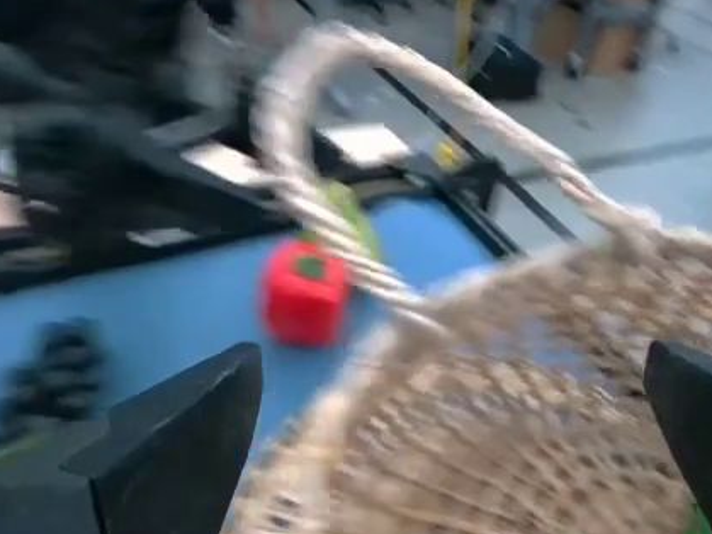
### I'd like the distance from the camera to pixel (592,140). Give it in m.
about 2.628 metres

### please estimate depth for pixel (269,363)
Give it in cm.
about 43.9 centimetres

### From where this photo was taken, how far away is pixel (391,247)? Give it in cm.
about 55.9 centimetres

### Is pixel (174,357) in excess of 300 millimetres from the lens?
yes

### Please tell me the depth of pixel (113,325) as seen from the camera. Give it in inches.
about 17.8 inches

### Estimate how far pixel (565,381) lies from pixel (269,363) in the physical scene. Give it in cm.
about 22.6 centimetres

